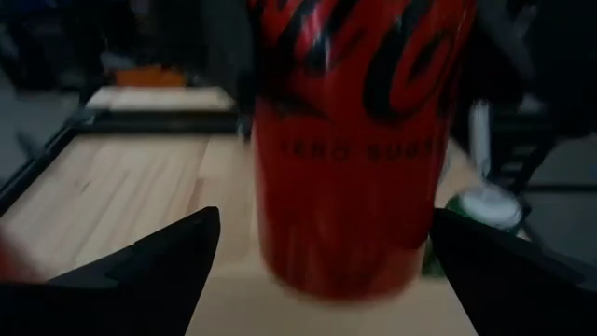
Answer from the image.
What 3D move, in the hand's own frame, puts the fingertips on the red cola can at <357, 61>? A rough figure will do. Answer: 0 centimeters right; 6 centimeters up; 2 centimeters back
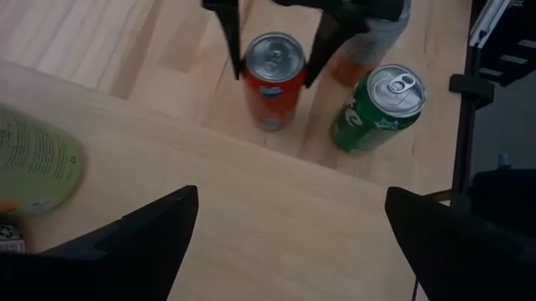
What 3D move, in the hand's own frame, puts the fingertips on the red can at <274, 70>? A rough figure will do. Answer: 1 centimeter left; 4 centimeters up; 16 centimeters forward
